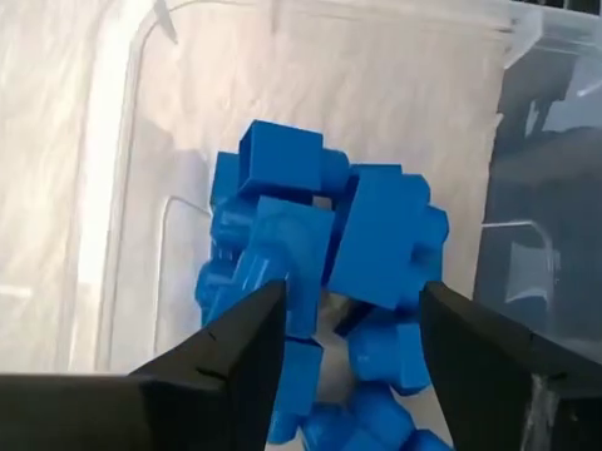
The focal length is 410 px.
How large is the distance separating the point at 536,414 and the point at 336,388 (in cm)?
21.8

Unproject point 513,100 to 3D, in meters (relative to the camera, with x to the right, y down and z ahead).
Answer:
(0.157, -0.092, 0.298)

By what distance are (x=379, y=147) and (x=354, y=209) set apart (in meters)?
0.10

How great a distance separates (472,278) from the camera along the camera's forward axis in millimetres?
283

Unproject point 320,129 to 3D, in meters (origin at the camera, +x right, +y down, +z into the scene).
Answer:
(0.013, -0.065, 0.278)

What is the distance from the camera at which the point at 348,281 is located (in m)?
0.20

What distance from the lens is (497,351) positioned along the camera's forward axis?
0.07 meters

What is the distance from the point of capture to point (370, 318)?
0.23 meters

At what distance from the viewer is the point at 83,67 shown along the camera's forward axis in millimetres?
259

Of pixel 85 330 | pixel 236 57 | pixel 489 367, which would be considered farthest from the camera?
pixel 236 57

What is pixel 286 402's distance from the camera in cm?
21.9

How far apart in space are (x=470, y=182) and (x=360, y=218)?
13.0 centimetres

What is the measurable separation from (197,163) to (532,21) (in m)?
0.20

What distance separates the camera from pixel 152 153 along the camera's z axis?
0.852ft

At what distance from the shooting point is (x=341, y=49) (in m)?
0.29

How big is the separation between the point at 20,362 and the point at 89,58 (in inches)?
7.57

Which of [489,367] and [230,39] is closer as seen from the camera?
[489,367]

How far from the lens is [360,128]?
0.28 m

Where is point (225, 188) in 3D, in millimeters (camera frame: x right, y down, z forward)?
(-40, -20, 215)

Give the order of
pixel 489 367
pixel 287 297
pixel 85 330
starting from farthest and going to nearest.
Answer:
1. pixel 287 297
2. pixel 85 330
3. pixel 489 367

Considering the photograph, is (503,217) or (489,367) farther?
(503,217)

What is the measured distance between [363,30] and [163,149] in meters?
0.16

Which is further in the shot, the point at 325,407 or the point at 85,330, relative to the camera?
the point at 325,407
